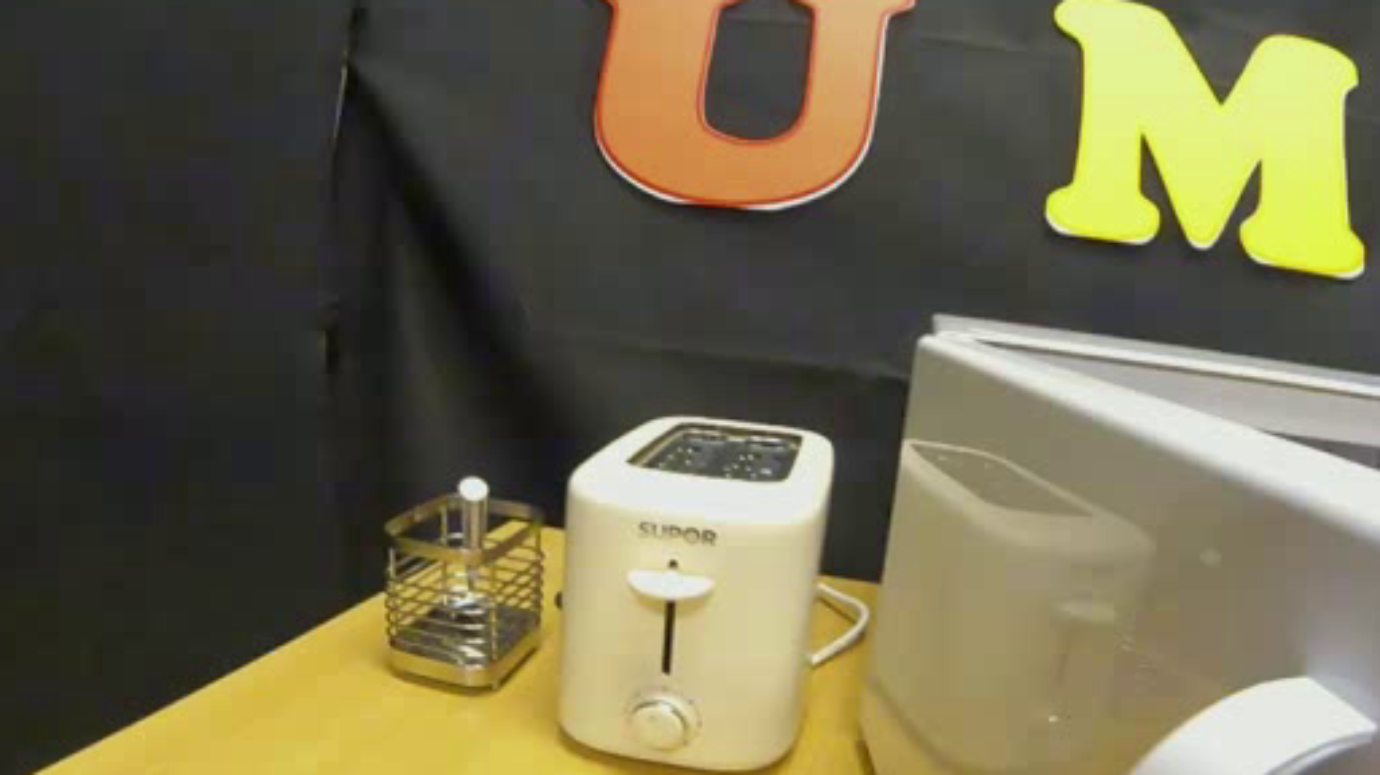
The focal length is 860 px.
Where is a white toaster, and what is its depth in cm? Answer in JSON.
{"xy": [700, 488], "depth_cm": 38.3}
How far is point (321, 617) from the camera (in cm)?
83.1
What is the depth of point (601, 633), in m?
0.38
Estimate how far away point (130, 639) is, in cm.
62.0
